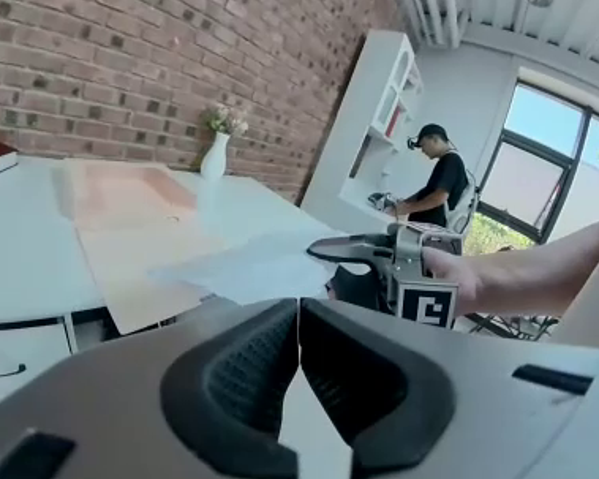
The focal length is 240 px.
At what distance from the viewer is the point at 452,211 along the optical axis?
56.77 inches

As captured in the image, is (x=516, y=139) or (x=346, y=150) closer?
(x=346, y=150)

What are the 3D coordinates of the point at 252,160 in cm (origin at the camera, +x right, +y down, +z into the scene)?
(-27.2, -44.3, 128.1)

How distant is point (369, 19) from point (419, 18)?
1.010m

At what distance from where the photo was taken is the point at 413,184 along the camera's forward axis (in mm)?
2350

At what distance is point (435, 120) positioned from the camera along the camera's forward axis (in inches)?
88.06

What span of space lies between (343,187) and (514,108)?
256.5 cm

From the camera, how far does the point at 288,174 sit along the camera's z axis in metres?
1.616

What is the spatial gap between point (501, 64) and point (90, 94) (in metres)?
3.520

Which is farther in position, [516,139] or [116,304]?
[516,139]

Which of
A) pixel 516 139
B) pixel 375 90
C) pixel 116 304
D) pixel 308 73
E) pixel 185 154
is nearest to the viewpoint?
pixel 116 304

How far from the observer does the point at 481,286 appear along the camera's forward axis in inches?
8.47

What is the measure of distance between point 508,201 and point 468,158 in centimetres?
88.9

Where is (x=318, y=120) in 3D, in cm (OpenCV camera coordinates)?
(13.6, -82.9, 152.7)

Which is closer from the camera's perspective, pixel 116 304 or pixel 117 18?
pixel 116 304

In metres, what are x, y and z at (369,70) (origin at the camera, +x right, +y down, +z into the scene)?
(0.494, -1.152, 1.340)

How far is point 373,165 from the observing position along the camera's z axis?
220.9 centimetres

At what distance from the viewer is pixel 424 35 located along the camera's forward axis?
1891 mm

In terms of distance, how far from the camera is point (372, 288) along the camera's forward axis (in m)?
0.269

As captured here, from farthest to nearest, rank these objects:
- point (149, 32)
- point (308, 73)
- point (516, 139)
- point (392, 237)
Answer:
point (516, 139) > point (308, 73) > point (149, 32) > point (392, 237)

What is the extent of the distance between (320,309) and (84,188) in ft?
2.047

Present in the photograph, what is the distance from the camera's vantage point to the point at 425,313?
0.221 metres

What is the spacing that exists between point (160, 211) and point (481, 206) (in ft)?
10.909
